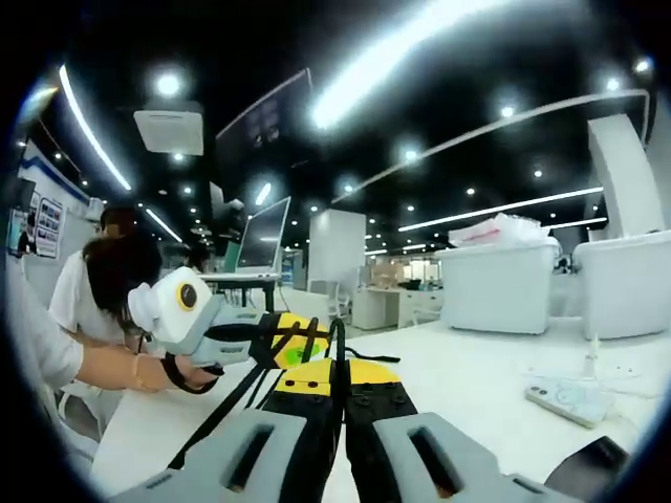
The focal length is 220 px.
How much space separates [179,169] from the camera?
2.940 meters

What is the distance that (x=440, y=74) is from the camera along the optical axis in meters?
1.651

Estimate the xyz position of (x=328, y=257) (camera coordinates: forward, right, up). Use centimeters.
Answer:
(504.0, -42.3, -12.4)

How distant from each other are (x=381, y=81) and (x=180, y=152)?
107.61 inches

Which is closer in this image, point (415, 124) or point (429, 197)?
point (415, 124)

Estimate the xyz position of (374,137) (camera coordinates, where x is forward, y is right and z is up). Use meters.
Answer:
(2.941, 0.403, 1.677)

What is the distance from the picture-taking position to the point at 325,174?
401.4 cm

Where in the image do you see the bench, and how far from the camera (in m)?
(472, 392), 0.246 m

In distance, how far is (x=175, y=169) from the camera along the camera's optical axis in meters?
2.909

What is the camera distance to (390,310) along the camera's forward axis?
4001 millimetres

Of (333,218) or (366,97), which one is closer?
(366,97)

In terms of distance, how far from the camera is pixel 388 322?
3973 millimetres

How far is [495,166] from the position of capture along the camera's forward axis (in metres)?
3.062

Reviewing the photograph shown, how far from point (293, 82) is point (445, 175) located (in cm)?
384.2

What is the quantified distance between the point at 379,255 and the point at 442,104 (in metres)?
4.079

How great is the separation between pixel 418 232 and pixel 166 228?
685.8 centimetres

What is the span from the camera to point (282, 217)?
0.663 meters

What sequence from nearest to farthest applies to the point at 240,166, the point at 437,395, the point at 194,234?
the point at 437,395, the point at 240,166, the point at 194,234
